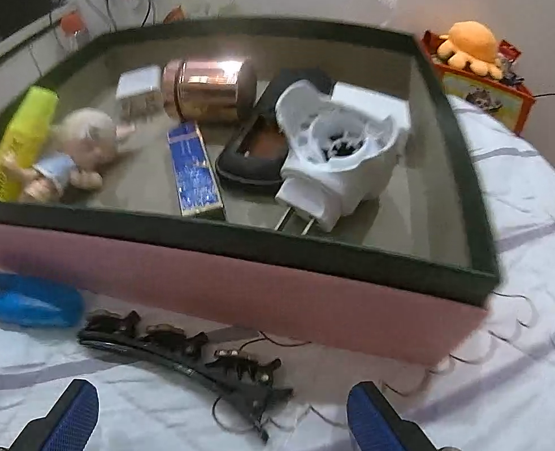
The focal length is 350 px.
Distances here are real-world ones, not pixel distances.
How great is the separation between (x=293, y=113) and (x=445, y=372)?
126mm

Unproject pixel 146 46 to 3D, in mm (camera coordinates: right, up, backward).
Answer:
(-111, 172, -277)

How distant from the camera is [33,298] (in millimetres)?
130

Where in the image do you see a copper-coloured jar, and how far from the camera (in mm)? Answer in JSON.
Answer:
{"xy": [209, 89], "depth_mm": 199}

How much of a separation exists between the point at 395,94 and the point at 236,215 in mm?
177

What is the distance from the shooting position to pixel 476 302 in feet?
0.300

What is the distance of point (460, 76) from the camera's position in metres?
0.756

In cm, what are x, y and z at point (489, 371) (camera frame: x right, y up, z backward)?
(9.5, -5.6, -12.1)

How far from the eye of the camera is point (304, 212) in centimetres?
15.2

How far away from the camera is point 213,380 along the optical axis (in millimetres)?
114

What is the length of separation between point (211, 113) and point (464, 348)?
0.190 metres

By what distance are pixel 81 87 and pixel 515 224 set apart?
1.124ft

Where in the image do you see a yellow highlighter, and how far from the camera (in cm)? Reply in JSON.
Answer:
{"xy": [20, 145], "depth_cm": 15.7}

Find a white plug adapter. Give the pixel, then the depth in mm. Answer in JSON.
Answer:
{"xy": [339, 148], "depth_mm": 156}

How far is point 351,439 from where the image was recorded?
0.106 meters

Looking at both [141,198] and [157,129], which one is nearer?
[141,198]

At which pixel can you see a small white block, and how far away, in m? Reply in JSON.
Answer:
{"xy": [139, 89], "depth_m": 0.236}

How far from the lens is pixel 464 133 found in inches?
5.21

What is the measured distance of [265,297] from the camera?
0.382ft

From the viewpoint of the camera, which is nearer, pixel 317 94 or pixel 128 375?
pixel 128 375

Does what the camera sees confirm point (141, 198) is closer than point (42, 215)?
No

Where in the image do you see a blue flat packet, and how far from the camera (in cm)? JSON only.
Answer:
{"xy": [195, 170], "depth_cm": 17.2}

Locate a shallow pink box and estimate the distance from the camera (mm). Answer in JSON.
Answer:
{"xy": [226, 289], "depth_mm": 118}
